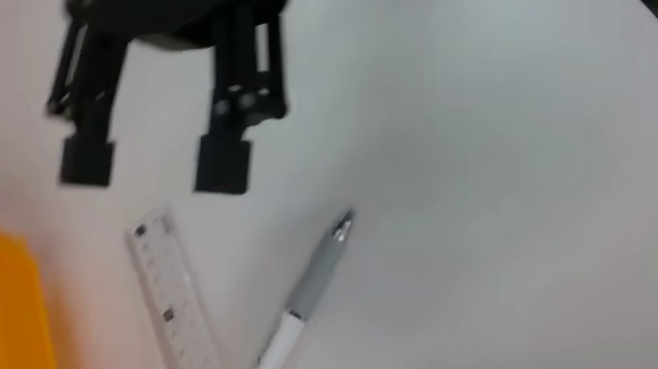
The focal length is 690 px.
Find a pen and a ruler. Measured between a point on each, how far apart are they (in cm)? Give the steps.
Pen: at (313, 292), depth: about 32.1 cm
Ruler: at (175, 301), depth: about 35.2 cm
Difference across the image: about 7.0 cm
Depth difference = 35.2 - 32.1 = 3.1 cm
Total distance = sqrt(difference across the image^2 + depth difference^2) = sqrt(7.0^2 + 3.1^2) = 7.7 cm
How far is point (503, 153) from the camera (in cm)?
32.4
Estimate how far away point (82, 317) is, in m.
0.37
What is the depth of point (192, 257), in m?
0.36
